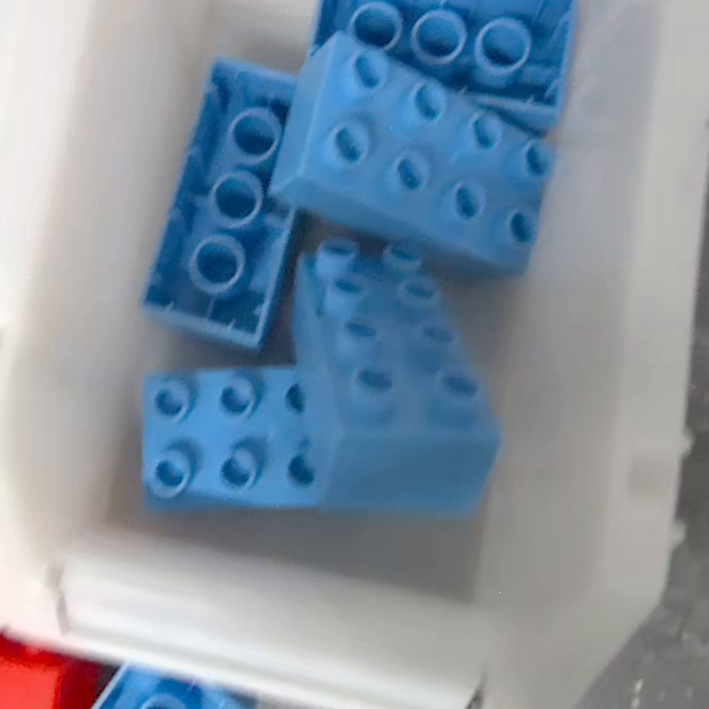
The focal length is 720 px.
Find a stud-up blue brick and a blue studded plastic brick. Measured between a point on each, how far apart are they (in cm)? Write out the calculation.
Stud-up blue brick: at (408, 164), depth ~ 16.3 cm
Blue studded plastic brick: at (215, 275), depth ~ 18.3 cm
Difference in the image plane ~ 4.9 cm
Depth difference = 18.3 - 16.3 = 2.0 cm
Distance = sqrt(difference in the image plane**2 + depth difference**2) = sqrt(4.9**2 + 2.0**2) = 5.3 cm
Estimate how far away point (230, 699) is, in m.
0.17
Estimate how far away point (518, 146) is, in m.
0.17
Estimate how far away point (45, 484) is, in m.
0.15
